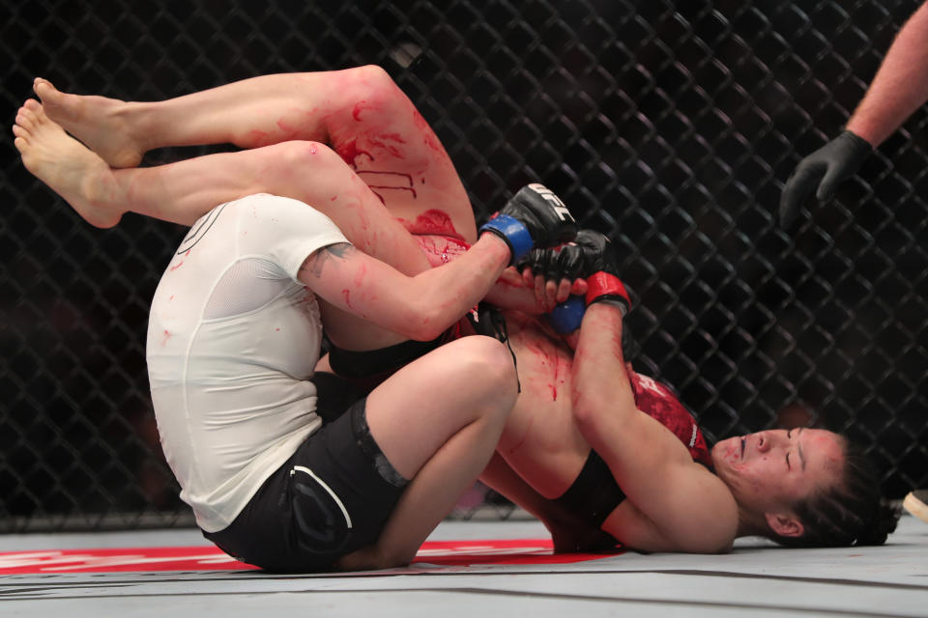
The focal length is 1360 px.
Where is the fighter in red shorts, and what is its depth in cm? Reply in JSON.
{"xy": [546, 363], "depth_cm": 195.4}
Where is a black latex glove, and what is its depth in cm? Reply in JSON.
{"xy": [823, 173], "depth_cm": 225.7}
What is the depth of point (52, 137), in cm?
182.5
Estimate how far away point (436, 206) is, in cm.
198.3
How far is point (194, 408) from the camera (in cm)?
165.1
